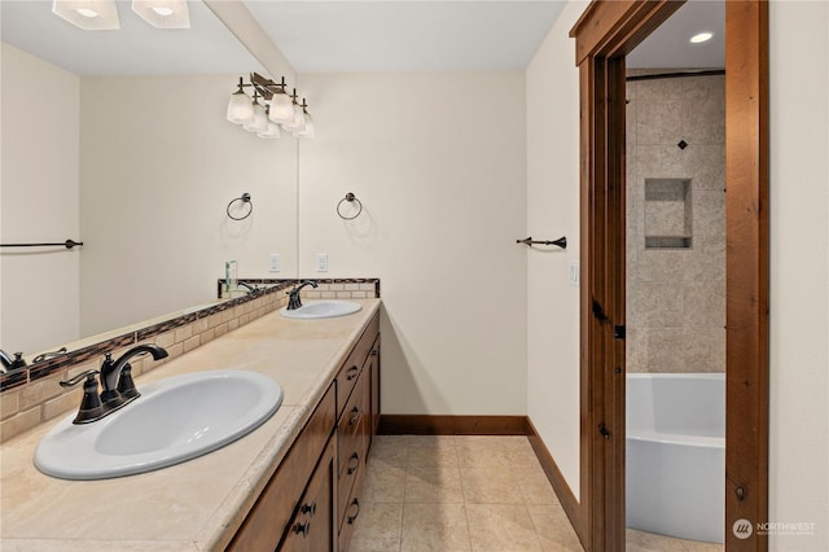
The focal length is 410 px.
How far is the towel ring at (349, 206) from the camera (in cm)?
279.3
